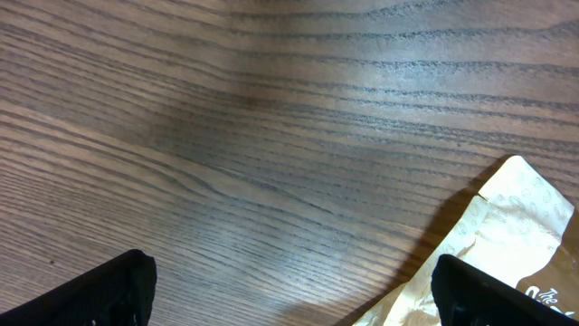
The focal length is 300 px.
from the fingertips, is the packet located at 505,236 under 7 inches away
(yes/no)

yes

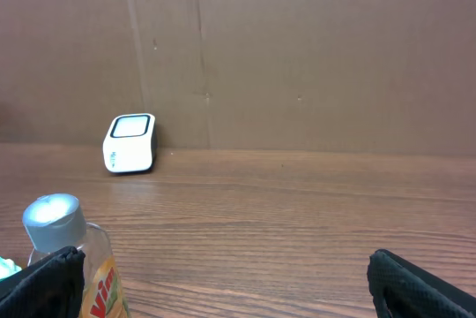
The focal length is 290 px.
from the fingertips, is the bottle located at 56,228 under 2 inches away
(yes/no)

no

